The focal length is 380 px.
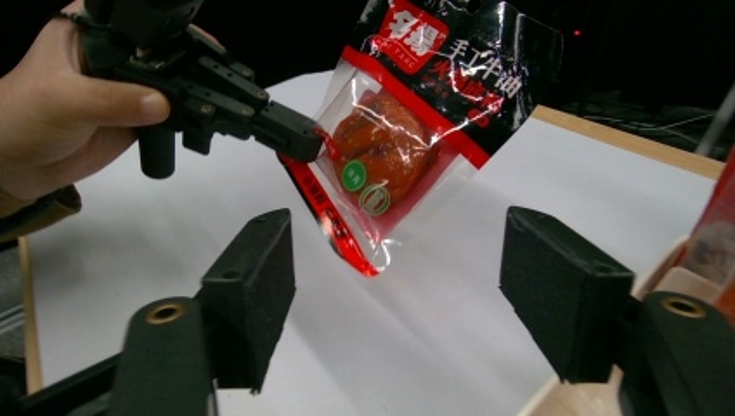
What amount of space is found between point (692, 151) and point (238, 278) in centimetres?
197.8

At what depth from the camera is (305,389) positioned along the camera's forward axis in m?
0.22

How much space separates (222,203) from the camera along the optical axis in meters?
0.36

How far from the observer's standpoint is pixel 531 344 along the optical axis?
230mm

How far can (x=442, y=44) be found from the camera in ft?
0.64

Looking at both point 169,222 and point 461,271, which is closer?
point 461,271

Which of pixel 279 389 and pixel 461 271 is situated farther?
pixel 461 271

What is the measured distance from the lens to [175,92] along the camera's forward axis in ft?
0.68

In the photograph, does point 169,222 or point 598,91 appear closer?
point 169,222

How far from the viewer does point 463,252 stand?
29.3 centimetres

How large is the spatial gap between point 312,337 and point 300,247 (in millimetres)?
86

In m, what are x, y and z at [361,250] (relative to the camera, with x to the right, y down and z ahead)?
(-0.003, 0.023, 0.207)

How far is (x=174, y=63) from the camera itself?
8.55 inches

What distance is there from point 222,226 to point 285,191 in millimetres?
68

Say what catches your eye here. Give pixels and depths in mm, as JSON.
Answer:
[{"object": "packet", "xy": [408, 130], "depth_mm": 199}]

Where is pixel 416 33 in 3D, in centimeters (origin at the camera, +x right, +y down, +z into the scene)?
(2.7, -9.4, 20.2)

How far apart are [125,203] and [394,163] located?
312 mm

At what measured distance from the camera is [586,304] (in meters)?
0.07
